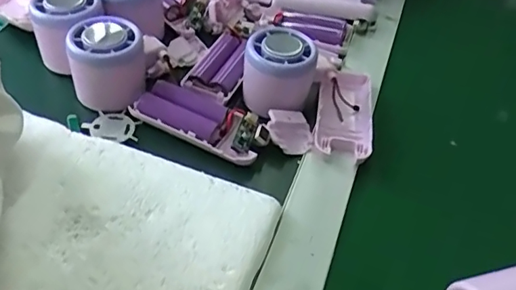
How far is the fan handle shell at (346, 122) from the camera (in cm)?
41.9
